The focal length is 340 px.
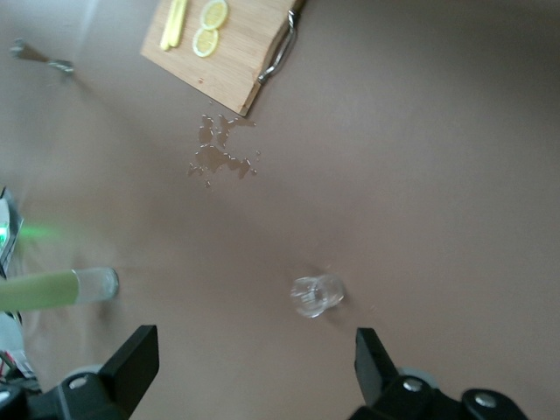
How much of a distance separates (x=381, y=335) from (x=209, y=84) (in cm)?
48.6

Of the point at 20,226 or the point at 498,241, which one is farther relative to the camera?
the point at 20,226

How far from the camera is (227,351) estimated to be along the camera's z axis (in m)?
0.56

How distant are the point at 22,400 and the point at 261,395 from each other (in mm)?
484

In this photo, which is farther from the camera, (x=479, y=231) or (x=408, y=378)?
(x=479, y=231)

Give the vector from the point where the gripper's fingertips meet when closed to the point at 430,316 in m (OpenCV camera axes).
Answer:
(0.187, 0.065, 0.235)

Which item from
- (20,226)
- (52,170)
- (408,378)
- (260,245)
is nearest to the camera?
(408,378)

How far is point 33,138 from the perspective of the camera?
39.90 inches

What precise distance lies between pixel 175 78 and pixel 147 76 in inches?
3.74

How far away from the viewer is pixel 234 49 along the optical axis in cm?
56.6

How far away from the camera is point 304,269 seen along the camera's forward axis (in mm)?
495

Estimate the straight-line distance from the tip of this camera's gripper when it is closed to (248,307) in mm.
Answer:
395

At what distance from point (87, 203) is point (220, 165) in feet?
1.45

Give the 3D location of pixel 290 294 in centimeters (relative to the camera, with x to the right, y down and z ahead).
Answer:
(1.2, 12.4, 50.6)

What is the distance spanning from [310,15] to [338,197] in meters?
0.28

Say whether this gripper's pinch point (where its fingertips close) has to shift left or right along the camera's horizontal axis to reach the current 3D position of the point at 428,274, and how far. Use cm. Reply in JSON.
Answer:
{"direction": "right", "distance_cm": 18.5}

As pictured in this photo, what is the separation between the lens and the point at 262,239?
1.763 ft

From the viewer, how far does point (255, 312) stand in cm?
53.8

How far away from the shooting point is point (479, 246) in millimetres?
375

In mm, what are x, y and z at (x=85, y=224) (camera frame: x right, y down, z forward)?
(-487, 32, 832)

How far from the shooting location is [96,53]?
84.2 centimetres

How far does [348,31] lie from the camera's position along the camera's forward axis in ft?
1.56

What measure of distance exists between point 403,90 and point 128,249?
0.62m

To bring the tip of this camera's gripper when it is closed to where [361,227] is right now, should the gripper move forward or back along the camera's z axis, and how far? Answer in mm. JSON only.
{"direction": "forward", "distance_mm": 286}

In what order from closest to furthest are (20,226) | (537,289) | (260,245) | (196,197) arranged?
(537,289)
(260,245)
(196,197)
(20,226)

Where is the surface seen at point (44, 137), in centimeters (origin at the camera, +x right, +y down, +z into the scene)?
(-69.4, -21.5, 97.7)

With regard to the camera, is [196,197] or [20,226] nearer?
[196,197]
